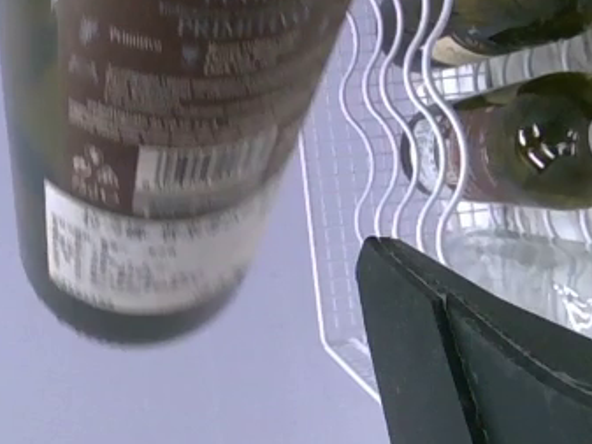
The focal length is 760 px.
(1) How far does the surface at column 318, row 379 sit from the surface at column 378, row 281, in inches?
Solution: 21.7 in
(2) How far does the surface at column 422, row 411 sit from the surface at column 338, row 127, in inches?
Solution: 25.9 in
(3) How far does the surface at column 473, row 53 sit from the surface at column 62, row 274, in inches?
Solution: 13.8 in
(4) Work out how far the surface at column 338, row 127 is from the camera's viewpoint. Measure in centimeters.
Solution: 76.8 cm
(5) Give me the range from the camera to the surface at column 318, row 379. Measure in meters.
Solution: 0.680 m
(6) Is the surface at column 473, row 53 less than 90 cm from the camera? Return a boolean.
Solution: true
